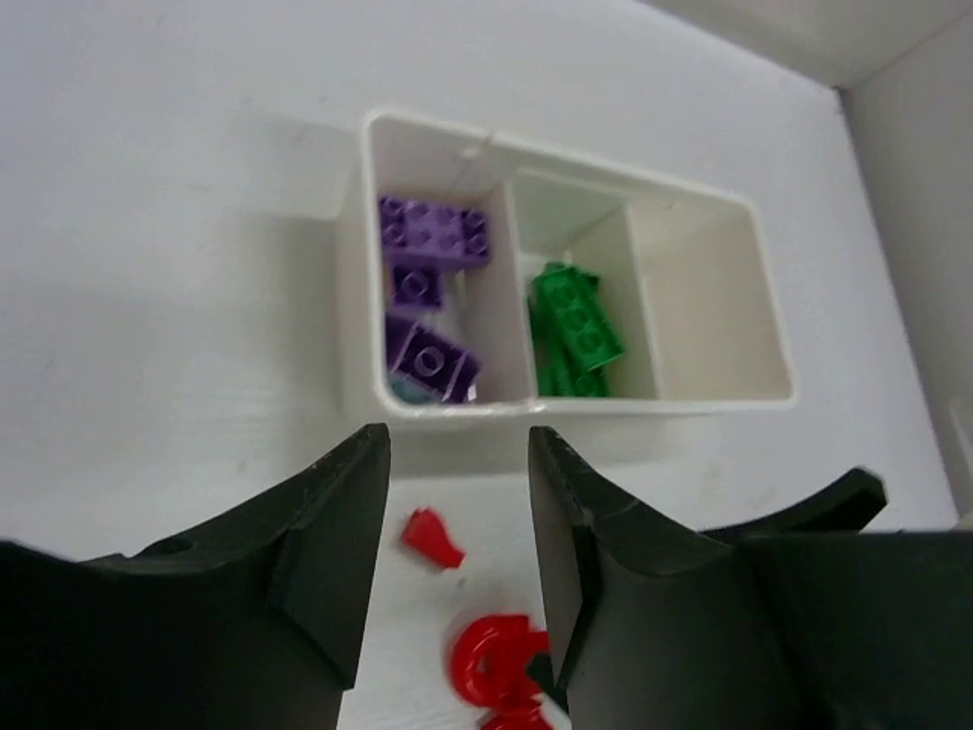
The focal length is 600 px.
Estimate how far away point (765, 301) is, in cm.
37.4
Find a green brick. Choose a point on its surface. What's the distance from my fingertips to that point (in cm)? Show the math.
Where the fingertips would meet: at (466, 438), depth ≈ 14.9 cm
Green brick: at (572, 312), depth ≈ 35.1 cm
Ahead = object depth − fingertip depth = 35.1 − 14.9 = 20.2 cm
Right of the fingertips ≈ 5.5 cm
Down from the fingertips ≈ -5.2 cm
Distance = √(ahead² + right² + down²) = √(20.2² + 5.5² + (-5.2)²) = 21.6 cm
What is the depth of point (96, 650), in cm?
4.3
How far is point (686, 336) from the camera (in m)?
0.422
